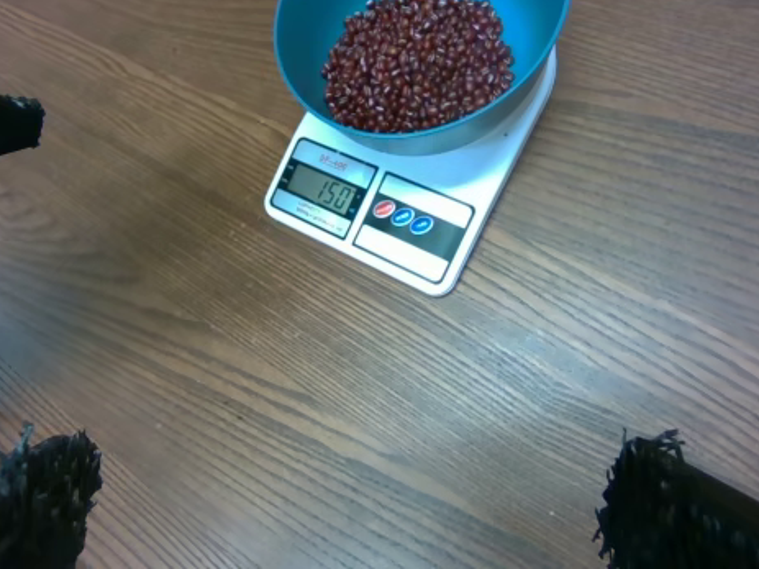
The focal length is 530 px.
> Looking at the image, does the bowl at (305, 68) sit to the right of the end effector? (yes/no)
No.
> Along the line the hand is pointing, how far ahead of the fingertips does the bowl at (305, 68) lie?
Roughly 28.9 cm.
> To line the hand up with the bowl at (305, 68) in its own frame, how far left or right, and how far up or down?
Left by 3.5 cm, up by 4.9 cm.
